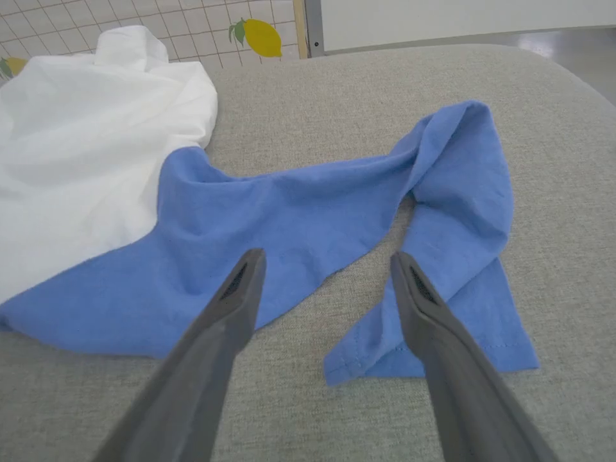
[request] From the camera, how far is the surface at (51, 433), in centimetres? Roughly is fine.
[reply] about 13cm
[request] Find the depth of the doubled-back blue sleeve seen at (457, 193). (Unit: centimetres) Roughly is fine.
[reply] about 17cm
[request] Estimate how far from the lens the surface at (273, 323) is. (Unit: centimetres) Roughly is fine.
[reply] about 16cm
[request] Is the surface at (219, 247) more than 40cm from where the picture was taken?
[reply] no
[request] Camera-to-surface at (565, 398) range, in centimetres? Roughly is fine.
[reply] about 13cm
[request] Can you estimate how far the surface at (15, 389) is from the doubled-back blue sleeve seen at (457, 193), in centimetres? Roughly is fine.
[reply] about 24cm
